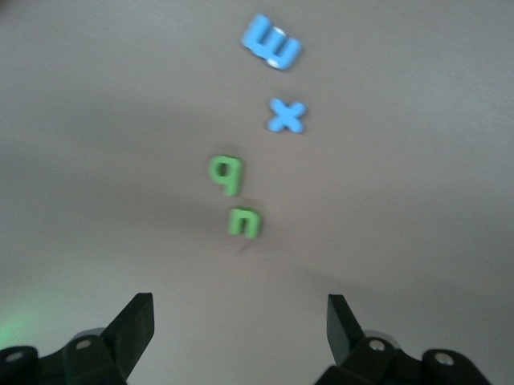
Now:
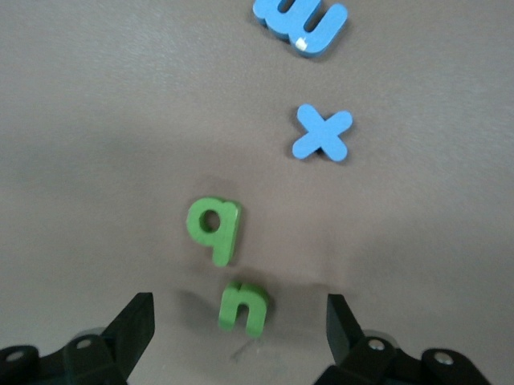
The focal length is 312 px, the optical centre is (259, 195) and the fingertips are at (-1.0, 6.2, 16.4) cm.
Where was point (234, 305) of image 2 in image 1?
[238, 218]
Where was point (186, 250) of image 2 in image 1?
[206, 185]
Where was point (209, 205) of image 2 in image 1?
[221, 160]
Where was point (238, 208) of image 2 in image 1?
[239, 161]
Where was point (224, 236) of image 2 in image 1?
[231, 178]
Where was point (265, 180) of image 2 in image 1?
[254, 144]
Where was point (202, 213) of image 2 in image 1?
[217, 165]
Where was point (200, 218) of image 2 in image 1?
[216, 167]
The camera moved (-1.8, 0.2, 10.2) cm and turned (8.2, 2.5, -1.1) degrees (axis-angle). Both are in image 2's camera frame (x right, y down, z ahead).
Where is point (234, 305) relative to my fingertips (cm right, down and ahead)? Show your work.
Same point in image 1: (238, 218)
Lens distortion: small
Without the rotation = (238, 218) rotated by (-8.2, -2.5, 1.1) degrees = (223, 263)
Parallax in y = 263 - 305 = -42 px
Pixels from centre = 263 - 195 = 68 px
Depth = (focal length * move down - pixels from centre * move ahead) / parallax = (312 * 0.2 - 68 * 10.2) / (-42) = (62.4 - 693.6) / (-42) = -631.2 / (-42) = 15.0 cm
Right of the camera = (x - centre x) * depth / focal length = (234 - 259) * 15.0 / 312 = -1.2 cm
Down from the camera = (y - centre y) * depth / focal length = (305 - 195) * 15.0 / 312 = 5.3 cm
Offset = (right, down, depth) - fingertips = (-1.2, 5.3, 15.0) - (-1.0, 6.2, 16.4) = (-0.2, -0.9, -1.4) cm
Between the fingers? maybe
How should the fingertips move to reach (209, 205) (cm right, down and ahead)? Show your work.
Same point in image 1: (221, 160)
Lens distortion: small
Without the rotation = (221, 160) rotated by (-8.2, -2.5, 1.1) degrees = (208, 204)
Parallax in x = 208 - 209 = -1 px, too small to triangulate
Estimated depth ≈ 14.7 cm
Right of the camera = (x - centre x) * depth / focal length = (209 - 259) * 14.7 / 312 = -2.4 cm
Down from the camera = (y - centre y) * depth / focal length = (205 - 195) * 14.7 / 312 = 0.5 cm
Offset = (right, down, depth) - fingertips = (-2.4, 0.5, 14.7) - (-1.0, 6.2, 16.4) = (-1.4, -5.7, -1.7) cm
Between the fingers? no
